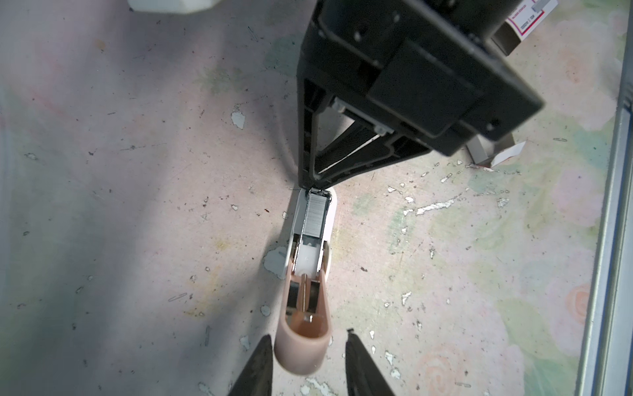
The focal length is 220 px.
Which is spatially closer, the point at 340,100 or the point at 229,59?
the point at 340,100

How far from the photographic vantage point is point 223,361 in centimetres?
14.9

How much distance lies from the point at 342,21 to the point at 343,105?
0.035 m

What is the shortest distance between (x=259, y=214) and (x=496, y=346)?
0.201 meters

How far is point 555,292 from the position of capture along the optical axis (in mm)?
177

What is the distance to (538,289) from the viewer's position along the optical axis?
0.576 ft

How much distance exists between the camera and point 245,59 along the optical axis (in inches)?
6.53

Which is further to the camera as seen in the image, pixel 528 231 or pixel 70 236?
pixel 528 231

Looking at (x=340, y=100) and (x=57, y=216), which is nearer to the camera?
(x=340, y=100)

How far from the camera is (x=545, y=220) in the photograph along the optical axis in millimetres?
181

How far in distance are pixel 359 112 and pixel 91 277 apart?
0.187m

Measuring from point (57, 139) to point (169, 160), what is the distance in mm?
72

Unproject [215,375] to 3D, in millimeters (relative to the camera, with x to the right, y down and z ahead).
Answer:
(-62, 98, 148)

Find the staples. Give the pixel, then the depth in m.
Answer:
(313, 216), 0.155 m

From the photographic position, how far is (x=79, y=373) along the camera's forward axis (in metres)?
0.140

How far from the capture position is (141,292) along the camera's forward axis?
14.7 centimetres

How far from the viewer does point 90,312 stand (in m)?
0.143

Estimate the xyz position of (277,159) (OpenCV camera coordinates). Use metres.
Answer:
(-0.022, -0.038, 0.162)
